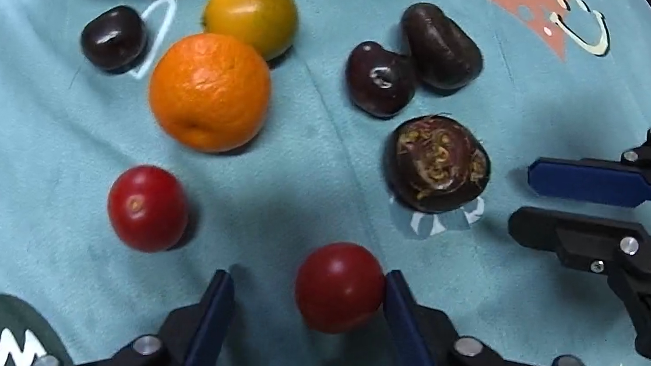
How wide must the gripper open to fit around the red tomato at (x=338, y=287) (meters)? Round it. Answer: 0.03 meters
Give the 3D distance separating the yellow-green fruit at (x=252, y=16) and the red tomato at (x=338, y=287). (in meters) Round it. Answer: 0.10 meters
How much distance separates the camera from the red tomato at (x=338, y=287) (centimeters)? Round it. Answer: 11 centimeters
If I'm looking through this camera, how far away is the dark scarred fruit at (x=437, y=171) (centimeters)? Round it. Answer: 13 centimeters
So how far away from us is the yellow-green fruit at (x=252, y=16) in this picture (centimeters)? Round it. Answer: 13 centimeters
